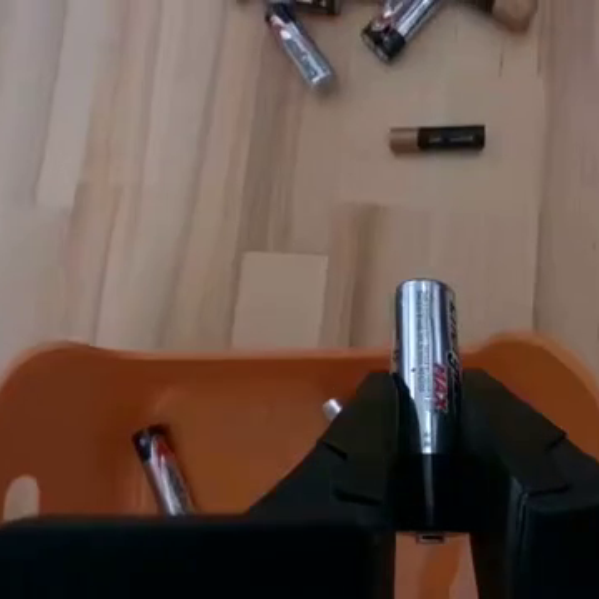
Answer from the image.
Question: Picture a shutter sliding down over the image from the top. Which gets covered first: the silvery battery at <301, 50> or the silver battery at <428, 371>?
Answer: the silvery battery

Question: Viewing this image upside down (turned, not mirrored), which side of the silvery battery at <301, 50> is the silver battery at <428, 371> on, right or left?
Answer: left

Question: Would nudging the silvery battery at <301, 50> leftward in the camera's view give it more room from the silver battery at <428, 371>?
Answer: yes

Question: With only the camera's flash as light, would the silver battery at <428, 371> receive more flash light than the silvery battery at <301, 50>?
Answer: yes

